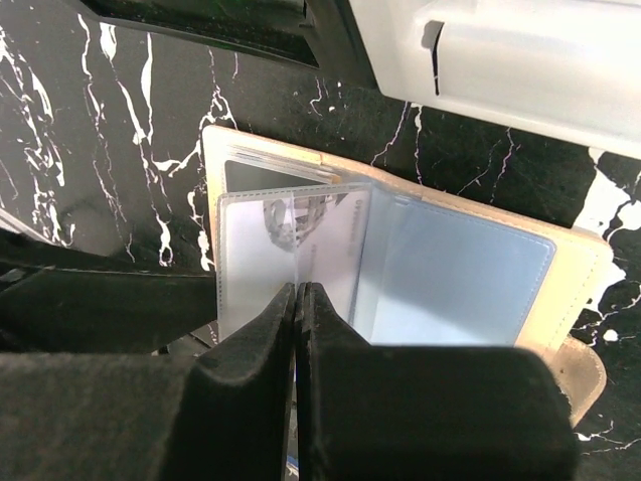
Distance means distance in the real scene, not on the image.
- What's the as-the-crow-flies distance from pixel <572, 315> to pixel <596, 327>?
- 12 millimeters
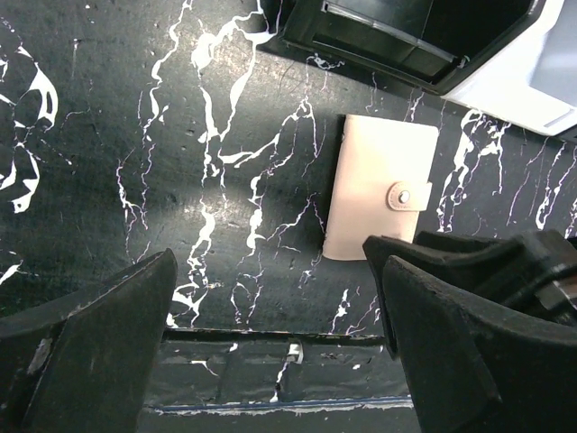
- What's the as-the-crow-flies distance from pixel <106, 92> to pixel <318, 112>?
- 130 millimeters
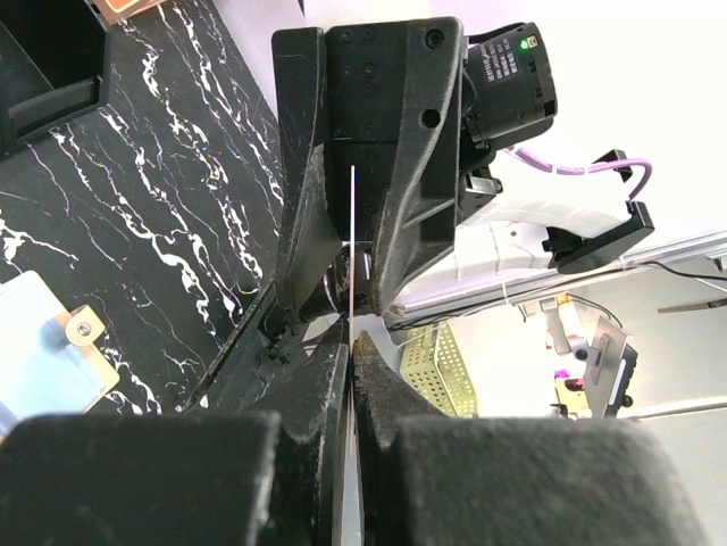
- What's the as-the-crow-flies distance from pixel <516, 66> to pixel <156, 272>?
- 346 millimeters
